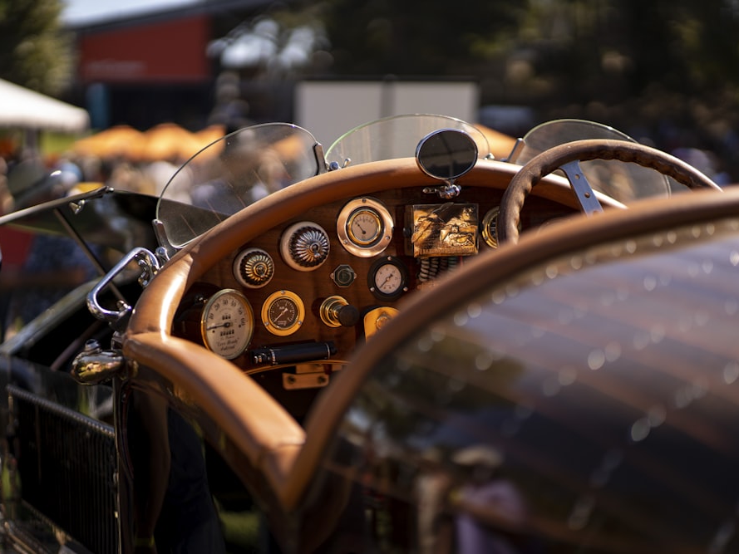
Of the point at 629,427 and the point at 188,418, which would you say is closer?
the point at 629,427

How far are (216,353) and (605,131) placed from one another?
1427mm

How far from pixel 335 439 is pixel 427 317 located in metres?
0.22

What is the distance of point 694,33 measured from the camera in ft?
102

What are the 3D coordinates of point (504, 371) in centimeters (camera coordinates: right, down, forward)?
(16, 11, 115)

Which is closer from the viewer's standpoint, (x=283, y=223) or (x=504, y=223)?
(x=504, y=223)

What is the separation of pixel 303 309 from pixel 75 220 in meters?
0.97

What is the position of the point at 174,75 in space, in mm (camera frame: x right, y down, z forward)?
(-7239, -7485, 35291)

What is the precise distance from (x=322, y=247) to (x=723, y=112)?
3821cm

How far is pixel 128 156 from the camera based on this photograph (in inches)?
796

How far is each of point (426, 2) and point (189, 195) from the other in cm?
4184

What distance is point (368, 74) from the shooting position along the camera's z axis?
143 feet

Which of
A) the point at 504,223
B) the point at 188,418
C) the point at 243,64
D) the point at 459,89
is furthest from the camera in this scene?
the point at 243,64

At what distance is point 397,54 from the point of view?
4250cm

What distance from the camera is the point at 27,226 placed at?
12.2 ft

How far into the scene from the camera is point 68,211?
3187 mm

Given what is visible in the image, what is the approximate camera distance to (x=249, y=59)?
49.9 metres

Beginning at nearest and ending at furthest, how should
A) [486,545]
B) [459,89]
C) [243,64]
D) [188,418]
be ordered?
[486,545]
[188,418]
[459,89]
[243,64]

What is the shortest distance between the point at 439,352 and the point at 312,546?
0.41 metres

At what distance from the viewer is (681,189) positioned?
11.5 ft

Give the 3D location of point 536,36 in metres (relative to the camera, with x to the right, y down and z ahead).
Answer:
(8.78, -12.67, 50.02)

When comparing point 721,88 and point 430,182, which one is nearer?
point 430,182

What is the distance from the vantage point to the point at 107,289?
3.47 meters
